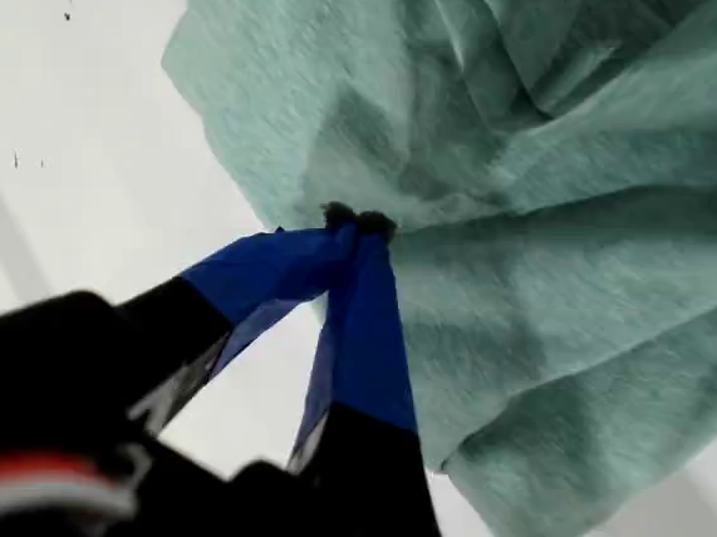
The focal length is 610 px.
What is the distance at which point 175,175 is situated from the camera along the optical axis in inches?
9.23

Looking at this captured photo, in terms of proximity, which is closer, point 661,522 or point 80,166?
point 661,522

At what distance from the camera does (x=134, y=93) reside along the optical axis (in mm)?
233

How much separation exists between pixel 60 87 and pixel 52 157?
33 millimetres

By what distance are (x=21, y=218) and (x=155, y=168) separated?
10.5 cm

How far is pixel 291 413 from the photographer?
0.240 m

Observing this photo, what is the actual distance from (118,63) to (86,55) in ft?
0.064

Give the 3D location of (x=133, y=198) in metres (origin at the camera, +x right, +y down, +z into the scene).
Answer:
(-0.093, -0.029, 0.251)

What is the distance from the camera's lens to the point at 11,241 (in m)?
0.310

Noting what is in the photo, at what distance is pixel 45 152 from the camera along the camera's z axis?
274mm

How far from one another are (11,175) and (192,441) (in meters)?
0.154

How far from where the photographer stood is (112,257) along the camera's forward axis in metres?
0.270

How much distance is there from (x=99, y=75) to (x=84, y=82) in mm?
11

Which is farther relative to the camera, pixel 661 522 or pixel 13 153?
pixel 13 153

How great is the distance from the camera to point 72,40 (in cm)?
24.3

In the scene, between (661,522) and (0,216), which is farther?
(0,216)

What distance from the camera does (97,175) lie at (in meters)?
0.259

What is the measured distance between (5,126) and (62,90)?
0.050 metres

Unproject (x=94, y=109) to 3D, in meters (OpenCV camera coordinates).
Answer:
(-0.107, -0.064, 0.248)

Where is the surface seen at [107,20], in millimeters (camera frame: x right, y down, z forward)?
(-94, -93, 230)

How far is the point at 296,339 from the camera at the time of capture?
22.8 cm
